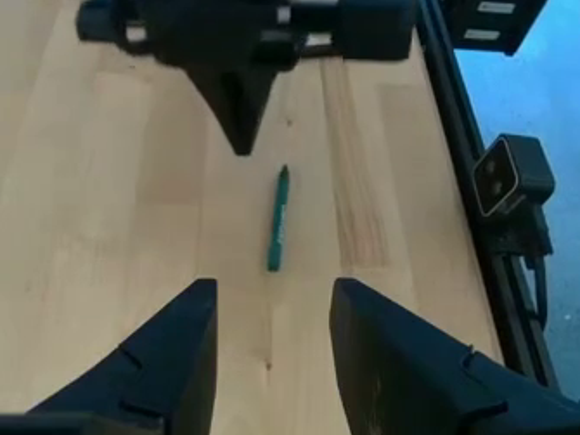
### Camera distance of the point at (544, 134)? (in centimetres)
161.7 centimetres

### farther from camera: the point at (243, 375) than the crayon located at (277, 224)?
no

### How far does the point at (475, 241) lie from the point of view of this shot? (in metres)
0.412 metres

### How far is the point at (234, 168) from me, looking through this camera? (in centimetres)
41.5 centimetres

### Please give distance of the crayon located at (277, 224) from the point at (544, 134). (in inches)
56.4 inches

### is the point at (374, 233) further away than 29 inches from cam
no

